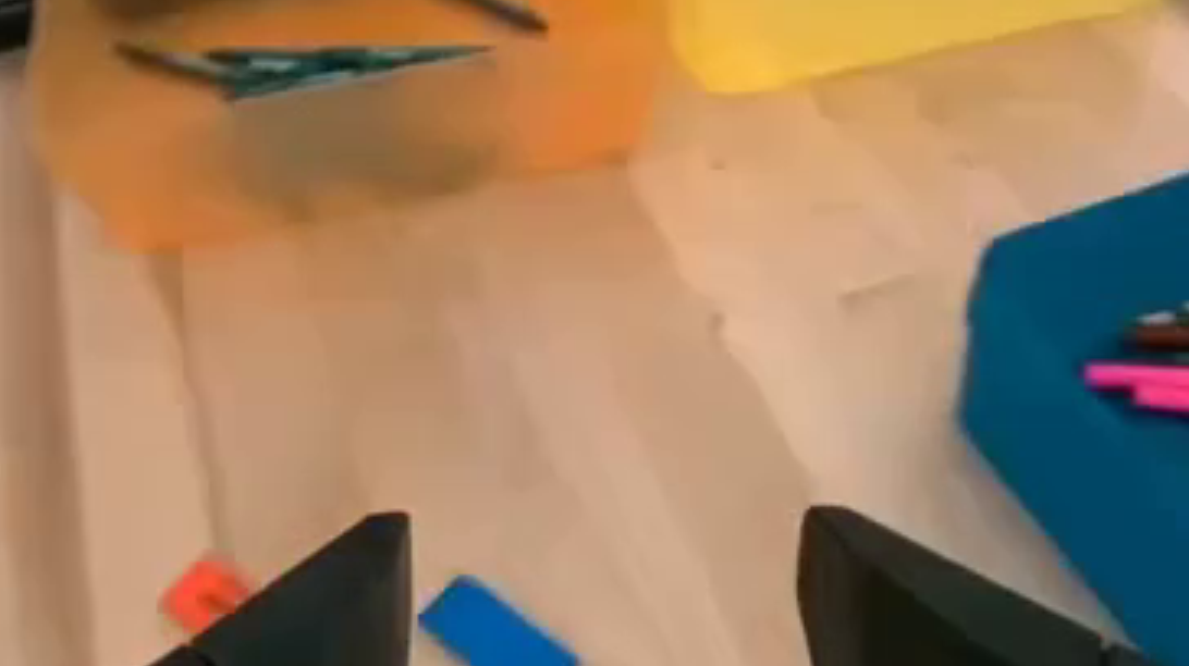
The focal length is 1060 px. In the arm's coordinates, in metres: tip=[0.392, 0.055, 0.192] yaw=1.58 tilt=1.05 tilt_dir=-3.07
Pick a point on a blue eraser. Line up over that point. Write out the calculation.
Blue eraser: pixel (498, 644)
Going straight down, the gripper lands: below the image
Gap right in the image ≈ -0.033 m
Gap up in the image ≈ 0.082 m
Image right, in the arm's axes = (cos(yaw), sin(yaw)) = (cos(1.58), sin(1.58)) = (-0.009, 1.000)
Image up, in the arm's axes = (-sin(yaw), cos(yaw)) = (-1.000, -0.009)
Move = gap right × image right + gap up × image up = -0.033 × (-0.009, 1.000) + 0.082 × (-1.000, -0.009) = (-0.082, -0.034) m
New position = tip + move = (0.392, 0.055) + (-0.082, -0.034) = (0.310, 0.021) m
Distance to move = √((-0.082)² + (-0.034)²) = 0.089 m
Lined up before moving (within 0.02 m)? 0.089 ≥ 0.02, so no
